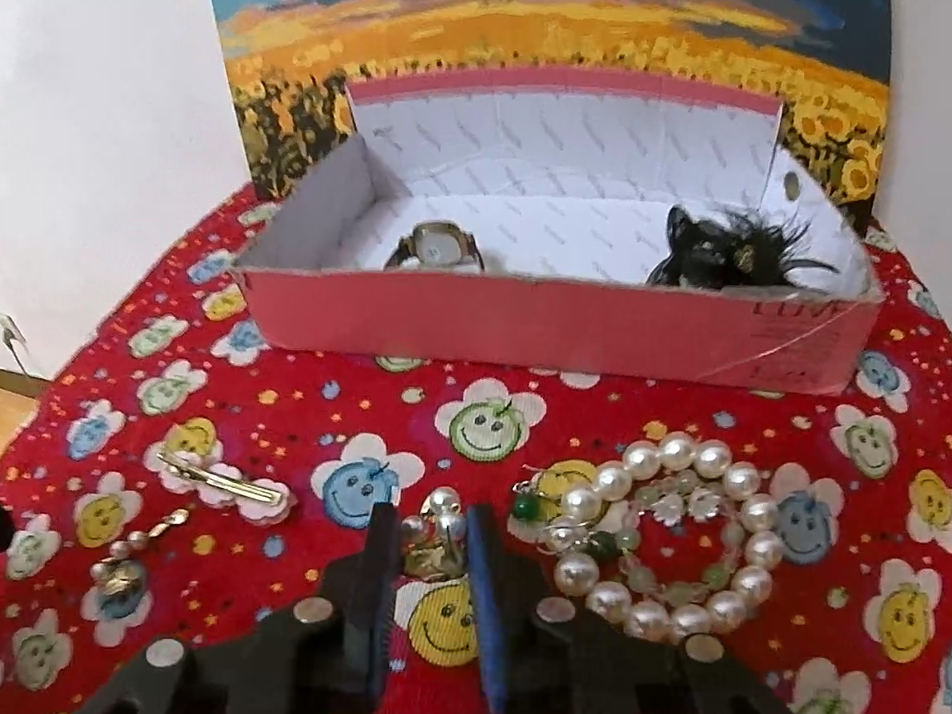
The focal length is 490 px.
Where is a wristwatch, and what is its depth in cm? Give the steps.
Pixel: (438, 244)
Edge pixels: (398, 243), (476, 246)
Apparent size = sqrt((476 - 398)^2 + (246 - 243)^2) = 78 px
Real size ≈ 4.1 cm
Depth = focal length * real size / apparent size = 490 * 4.1 / 78 = 25.8 cm
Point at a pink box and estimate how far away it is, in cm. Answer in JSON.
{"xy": [563, 168], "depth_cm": 28.9}
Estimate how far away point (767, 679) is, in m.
0.102
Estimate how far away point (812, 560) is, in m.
0.123
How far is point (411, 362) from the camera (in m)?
0.215
